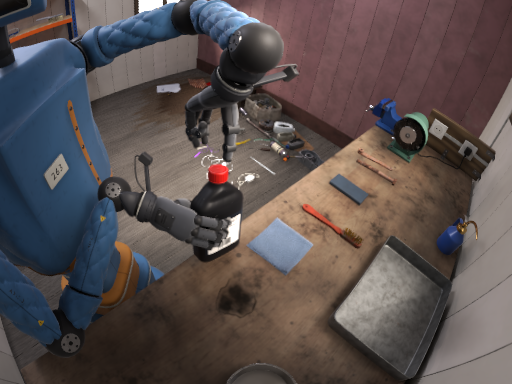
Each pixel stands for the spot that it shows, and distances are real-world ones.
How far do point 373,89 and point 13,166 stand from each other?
2.431m

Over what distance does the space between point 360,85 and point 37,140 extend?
2.391 meters

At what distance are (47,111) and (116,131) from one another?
90.30 inches

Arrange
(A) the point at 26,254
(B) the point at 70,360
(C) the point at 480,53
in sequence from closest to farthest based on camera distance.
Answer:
1. (A) the point at 26,254
2. (B) the point at 70,360
3. (C) the point at 480,53

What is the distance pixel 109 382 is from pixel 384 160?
47.80 inches

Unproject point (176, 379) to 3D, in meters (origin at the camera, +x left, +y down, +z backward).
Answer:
(0.162, 0.383, -0.434)

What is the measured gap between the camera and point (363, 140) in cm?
114.8

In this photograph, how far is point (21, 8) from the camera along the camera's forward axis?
210mm

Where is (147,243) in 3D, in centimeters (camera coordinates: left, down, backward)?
(69.6, 33.0, -159.2)

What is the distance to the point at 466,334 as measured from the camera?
408 millimetres

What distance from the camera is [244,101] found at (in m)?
3.042

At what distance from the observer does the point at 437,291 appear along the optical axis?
2.085ft

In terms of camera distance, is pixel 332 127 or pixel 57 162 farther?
pixel 332 127

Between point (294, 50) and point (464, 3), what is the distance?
5.578 feet

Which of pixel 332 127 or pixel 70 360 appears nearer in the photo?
pixel 70 360

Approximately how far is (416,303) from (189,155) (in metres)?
2.020

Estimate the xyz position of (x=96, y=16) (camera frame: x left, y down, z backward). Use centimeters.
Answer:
(176.8, -194.5, -213.0)

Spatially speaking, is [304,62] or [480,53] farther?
[304,62]

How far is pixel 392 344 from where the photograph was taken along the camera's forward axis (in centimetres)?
52.4

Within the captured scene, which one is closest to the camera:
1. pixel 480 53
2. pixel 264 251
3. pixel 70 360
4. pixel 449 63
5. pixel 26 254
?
pixel 26 254

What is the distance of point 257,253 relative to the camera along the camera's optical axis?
0.675 metres

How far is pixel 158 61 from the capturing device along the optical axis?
3.138 m

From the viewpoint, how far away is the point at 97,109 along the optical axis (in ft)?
8.624
